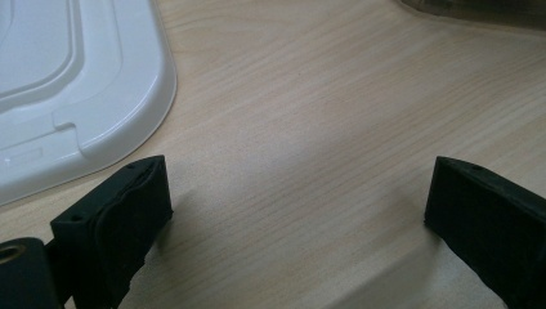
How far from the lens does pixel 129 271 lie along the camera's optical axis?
0.07 metres

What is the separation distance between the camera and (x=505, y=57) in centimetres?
13.3

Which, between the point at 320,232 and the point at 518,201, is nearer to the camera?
the point at 518,201

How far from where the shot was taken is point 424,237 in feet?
0.32

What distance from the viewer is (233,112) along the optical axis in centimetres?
12.0

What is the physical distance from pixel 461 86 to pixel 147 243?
0.14 meters

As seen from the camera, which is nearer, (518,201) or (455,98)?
(518,201)

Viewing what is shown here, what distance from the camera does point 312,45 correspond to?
5.37 inches

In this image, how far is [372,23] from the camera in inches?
5.63

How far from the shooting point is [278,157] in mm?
110

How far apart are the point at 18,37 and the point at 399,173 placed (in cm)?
17.5

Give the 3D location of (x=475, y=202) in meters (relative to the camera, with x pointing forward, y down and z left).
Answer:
(0.071, 0.012, -0.052)

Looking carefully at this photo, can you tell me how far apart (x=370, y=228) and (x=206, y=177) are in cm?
6.3

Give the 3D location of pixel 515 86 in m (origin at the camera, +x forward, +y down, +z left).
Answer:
(0.125, -0.031, -0.109)

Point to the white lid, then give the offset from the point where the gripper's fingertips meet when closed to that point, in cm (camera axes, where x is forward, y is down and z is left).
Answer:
[70, 84], offset (0.4, -3.7, 9.5)

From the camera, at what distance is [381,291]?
0.09 m

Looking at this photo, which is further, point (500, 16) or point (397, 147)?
point (500, 16)

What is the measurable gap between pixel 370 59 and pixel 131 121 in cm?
10.8
